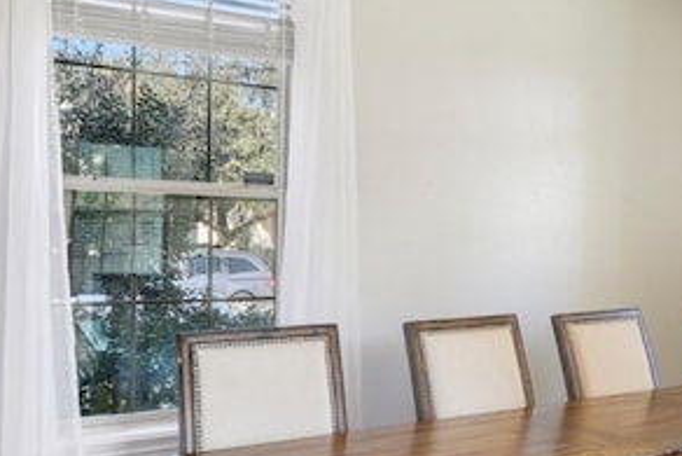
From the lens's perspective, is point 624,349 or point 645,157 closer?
point 624,349

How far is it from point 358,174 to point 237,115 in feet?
1.67

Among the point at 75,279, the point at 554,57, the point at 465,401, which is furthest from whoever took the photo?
the point at 554,57

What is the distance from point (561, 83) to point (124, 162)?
199cm

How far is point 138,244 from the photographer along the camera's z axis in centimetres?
272

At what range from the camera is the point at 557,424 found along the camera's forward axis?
1.96m

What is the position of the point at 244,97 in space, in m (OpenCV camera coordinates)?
(-0.34, -0.49, 2.86)

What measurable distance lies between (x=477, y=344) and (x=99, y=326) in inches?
51.6

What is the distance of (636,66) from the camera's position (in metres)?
3.57

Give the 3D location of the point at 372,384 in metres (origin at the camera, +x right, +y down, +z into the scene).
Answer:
(0.14, 0.64, 2.94)

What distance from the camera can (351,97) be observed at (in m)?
2.81

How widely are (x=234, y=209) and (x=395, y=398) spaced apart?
3.31 feet

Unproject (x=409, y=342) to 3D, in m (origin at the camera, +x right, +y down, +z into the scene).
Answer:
(0.23, 0.36, 2.26)

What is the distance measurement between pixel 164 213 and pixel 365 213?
0.75 meters

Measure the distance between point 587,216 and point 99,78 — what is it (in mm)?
2212

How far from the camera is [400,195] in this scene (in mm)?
3027

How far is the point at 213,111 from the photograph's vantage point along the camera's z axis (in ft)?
9.25

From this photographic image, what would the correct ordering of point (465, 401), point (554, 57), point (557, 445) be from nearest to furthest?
point (557, 445)
point (465, 401)
point (554, 57)

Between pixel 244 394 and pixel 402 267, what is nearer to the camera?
pixel 244 394

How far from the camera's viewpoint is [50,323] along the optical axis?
2.39 meters

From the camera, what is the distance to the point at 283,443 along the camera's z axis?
1.88 m

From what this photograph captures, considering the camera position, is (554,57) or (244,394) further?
(554,57)

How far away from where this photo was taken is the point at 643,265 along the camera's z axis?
3.54 m
